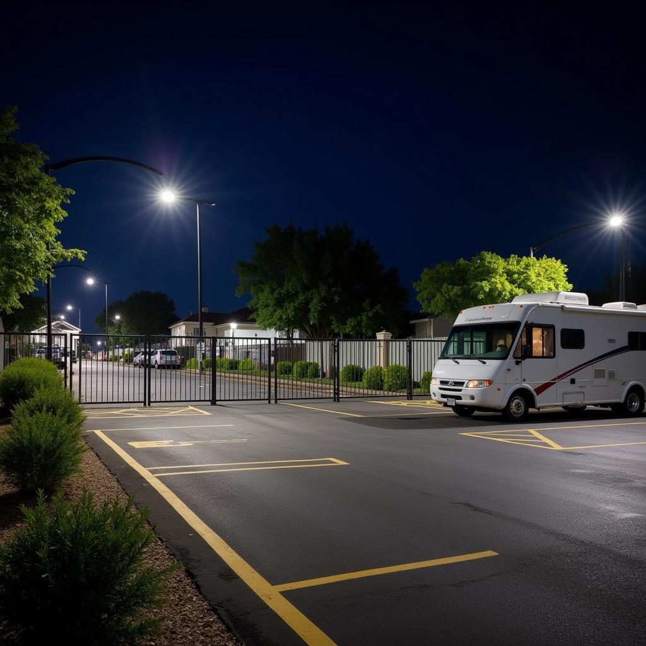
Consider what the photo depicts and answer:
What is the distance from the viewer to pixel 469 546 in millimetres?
5422

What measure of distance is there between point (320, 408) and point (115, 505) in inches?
636

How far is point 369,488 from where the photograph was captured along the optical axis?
7723 mm

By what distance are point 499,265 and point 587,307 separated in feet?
49.4

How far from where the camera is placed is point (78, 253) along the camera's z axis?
51.1ft

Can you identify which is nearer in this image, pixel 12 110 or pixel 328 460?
pixel 328 460

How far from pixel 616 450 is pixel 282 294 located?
29.5 m

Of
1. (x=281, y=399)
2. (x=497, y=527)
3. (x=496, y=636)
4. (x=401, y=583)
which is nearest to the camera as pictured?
(x=496, y=636)

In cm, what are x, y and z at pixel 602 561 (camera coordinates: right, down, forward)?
(230, 197, 504)

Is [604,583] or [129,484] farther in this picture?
[129,484]

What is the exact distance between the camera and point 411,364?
22.7m

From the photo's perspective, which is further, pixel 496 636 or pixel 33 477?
pixel 33 477

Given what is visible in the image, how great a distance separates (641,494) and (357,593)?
490 centimetres

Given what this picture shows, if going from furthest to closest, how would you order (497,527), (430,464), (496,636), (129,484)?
1. (430,464)
2. (129,484)
3. (497,527)
4. (496,636)

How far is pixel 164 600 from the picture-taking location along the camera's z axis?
3.36 m

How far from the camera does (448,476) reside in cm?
855

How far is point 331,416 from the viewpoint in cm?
1703

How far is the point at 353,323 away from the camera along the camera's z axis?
3962cm

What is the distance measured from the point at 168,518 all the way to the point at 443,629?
132 inches

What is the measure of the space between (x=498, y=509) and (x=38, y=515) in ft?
16.3

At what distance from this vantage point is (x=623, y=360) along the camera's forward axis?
1773cm

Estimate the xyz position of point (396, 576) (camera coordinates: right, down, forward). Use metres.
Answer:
(0.56, 1.94, 4.66)

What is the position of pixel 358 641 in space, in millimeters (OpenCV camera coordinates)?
(206, 1873, 3590)
